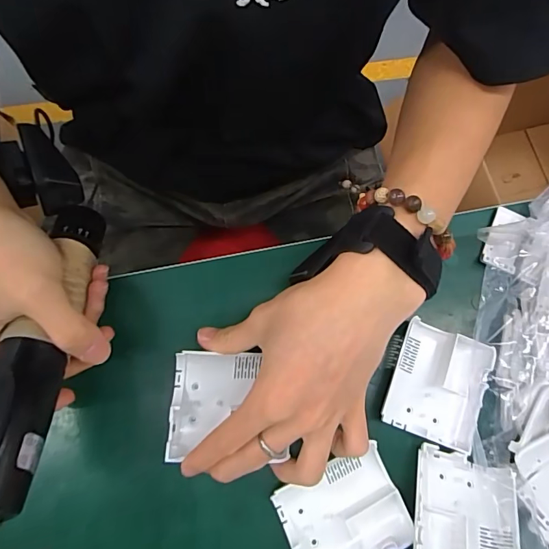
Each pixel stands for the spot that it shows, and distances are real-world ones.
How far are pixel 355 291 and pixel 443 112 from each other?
131 mm

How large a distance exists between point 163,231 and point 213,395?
0.892 ft

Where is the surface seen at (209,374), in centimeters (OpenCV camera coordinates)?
(-4.4, 6.9, 30.9)

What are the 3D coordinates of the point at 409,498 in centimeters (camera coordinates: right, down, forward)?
(9.1, 15.0, 29.1)

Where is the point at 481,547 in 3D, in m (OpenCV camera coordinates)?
(0.139, 0.182, 0.287)

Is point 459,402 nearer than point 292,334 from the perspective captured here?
No

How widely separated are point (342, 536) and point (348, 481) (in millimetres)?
34

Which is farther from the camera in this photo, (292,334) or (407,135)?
(407,135)

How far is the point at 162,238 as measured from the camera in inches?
20.71

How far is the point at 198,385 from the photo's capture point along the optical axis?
307 millimetres

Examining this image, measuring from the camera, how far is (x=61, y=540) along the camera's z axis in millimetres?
298

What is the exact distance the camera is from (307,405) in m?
0.237

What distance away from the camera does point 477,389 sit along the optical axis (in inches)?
12.21

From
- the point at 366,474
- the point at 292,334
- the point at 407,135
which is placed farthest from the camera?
the point at 366,474

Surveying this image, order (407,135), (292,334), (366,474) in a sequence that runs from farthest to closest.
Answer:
(366,474) → (407,135) → (292,334)

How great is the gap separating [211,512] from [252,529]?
0.029m

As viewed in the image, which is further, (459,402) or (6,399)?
(459,402)

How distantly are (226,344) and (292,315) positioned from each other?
66 mm

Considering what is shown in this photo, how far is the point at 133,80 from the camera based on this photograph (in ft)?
0.900

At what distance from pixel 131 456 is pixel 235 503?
7.8 centimetres

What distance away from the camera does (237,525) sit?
30.1 cm

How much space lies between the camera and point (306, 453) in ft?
0.873

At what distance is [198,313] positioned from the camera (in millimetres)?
331
